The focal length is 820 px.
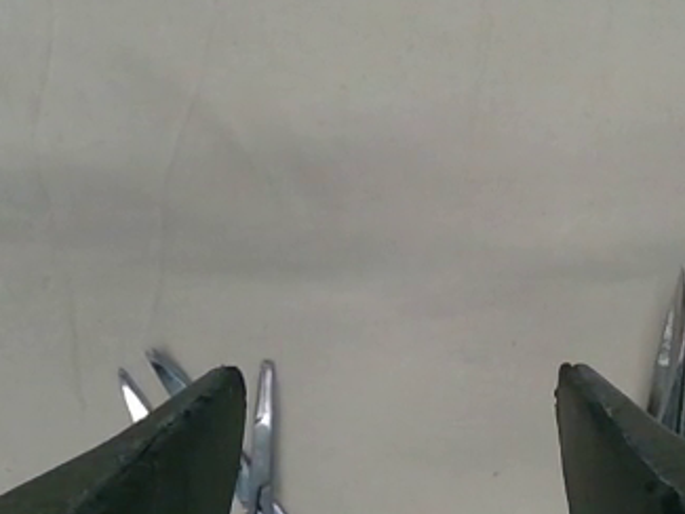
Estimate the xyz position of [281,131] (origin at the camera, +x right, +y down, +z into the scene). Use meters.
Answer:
(-0.019, -0.040, 0.268)

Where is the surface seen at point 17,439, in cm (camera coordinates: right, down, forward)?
(-11.2, 6.3, 30.2)

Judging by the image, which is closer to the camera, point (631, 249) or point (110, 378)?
point (631, 249)

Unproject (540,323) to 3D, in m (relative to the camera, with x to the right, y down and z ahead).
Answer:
(0.067, 0.022, 0.271)

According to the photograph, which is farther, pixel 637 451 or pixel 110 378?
pixel 110 378

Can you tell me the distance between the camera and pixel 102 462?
10.4cm

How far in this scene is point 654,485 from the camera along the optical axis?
0.087m

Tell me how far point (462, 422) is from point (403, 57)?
124 millimetres

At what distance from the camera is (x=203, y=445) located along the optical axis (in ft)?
0.409

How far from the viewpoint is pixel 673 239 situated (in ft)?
0.850

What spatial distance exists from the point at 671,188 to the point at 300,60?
126 millimetres

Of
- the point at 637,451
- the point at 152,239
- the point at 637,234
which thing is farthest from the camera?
the point at 152,239

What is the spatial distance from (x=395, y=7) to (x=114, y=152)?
10.2 cm

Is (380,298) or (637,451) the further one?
(380,298)

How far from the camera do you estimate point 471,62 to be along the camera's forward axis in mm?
256

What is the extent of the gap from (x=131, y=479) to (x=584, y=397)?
0.065 metres

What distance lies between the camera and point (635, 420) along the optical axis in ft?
0.359

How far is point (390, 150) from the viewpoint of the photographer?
0.265 m

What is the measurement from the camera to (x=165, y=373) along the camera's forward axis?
290mm

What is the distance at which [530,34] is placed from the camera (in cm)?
25.2

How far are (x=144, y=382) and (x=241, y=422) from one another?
0.151 m

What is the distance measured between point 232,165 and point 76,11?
2.66 inches

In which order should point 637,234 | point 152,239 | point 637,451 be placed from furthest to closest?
point 152,239
point 637,234
point 637,451
